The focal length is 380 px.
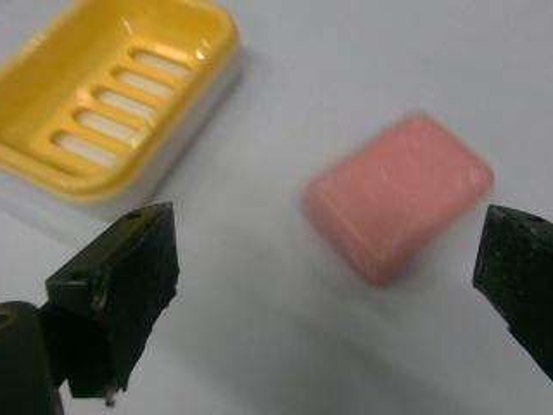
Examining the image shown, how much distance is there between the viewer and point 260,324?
164 mm

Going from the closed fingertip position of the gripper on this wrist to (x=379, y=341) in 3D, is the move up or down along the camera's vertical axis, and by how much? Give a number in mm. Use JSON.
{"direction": "down", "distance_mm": 51}

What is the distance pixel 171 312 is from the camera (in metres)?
0.17

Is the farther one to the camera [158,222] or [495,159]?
[495,159]

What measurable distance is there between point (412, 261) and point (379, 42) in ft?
0.50

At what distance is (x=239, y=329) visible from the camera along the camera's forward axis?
0.16m

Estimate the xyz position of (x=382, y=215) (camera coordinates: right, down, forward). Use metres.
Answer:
(0.044, 0.003, 0.156)

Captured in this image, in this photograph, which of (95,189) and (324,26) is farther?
(324,26)

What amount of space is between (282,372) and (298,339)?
1.5cm

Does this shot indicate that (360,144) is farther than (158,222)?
Yes

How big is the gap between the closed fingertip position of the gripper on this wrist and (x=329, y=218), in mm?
49

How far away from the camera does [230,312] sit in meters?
0.17

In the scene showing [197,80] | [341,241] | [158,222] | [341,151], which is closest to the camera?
[158,222]

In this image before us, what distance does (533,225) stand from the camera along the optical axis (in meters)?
0.07

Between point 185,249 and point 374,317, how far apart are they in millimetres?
92

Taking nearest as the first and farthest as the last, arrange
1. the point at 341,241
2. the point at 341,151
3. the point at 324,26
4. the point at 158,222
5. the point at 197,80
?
the point at 158,222 → the point at 341,241 → the point at 197,80 → the point at 341,151 → the point at 324,26

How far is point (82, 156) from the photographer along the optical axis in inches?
7.42

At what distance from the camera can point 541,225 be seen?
0.245 ft

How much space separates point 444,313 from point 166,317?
0.12m

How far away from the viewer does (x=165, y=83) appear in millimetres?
216

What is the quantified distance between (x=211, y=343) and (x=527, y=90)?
0.23 m

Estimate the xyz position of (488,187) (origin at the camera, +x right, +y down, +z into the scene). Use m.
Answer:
(0.094, -0.009, 0.164)

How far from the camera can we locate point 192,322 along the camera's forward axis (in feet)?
0.54

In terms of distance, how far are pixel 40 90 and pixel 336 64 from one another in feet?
0.55

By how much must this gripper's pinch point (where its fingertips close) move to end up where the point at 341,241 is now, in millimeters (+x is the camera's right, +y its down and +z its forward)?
(15, 8, 46)

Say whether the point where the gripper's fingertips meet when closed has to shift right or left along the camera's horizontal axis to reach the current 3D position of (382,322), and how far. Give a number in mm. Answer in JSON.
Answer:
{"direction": "right", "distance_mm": 35}

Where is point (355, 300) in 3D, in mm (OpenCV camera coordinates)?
(36, 42, 169)
